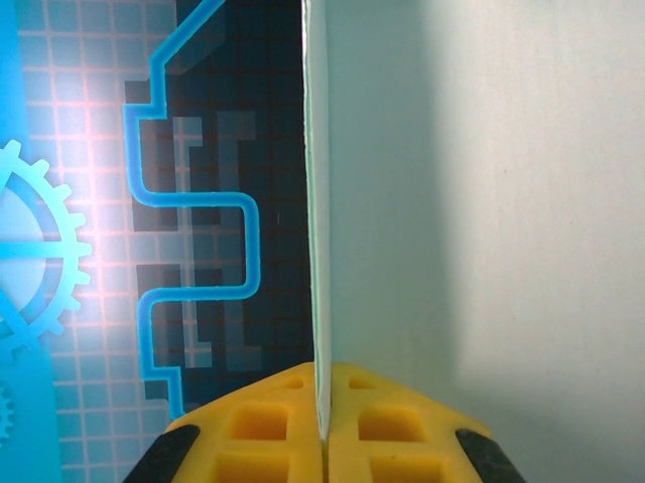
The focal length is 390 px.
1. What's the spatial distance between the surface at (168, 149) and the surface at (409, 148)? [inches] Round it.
Straight line: 17 in.
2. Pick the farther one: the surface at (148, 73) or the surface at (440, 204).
The surface at (148, 73), by depth.
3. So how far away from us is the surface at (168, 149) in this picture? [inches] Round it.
That's 18 in.
